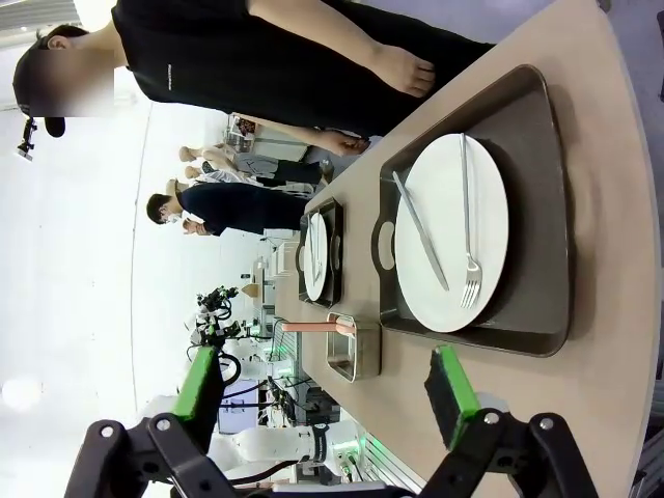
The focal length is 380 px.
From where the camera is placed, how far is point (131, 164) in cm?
409.8

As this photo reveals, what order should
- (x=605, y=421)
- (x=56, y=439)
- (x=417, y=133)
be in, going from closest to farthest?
(x=605, y=421)
(x=417, y=133)
(x=56, y=439)

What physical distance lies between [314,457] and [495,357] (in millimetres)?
898

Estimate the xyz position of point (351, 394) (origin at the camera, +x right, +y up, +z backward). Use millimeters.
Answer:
(41, -321, -832)

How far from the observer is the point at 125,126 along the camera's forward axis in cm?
406.0

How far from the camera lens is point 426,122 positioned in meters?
0.57

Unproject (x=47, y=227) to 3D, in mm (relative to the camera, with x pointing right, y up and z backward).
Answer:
(-3568, 351, -3727)

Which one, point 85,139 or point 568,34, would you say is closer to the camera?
point 568,34

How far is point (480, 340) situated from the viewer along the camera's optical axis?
400 mm

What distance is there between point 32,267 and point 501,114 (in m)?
5.14

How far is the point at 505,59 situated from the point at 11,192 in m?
5.40

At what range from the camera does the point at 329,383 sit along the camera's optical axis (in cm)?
99.0

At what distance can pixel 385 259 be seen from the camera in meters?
0.70

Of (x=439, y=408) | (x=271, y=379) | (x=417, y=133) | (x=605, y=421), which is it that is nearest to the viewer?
(x=439, y=408)

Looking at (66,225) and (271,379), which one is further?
(66,225)

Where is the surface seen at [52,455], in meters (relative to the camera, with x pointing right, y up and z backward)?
(-3.826, -2.725, -3.549)

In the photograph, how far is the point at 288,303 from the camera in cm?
251.2

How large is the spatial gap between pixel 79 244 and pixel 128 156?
4.098ft

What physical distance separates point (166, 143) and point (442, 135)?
14.882ft

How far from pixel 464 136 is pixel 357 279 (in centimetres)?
46.2

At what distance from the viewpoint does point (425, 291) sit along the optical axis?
1.731ft

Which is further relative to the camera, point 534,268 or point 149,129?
point 149,129

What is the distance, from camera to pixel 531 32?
333 millimetres
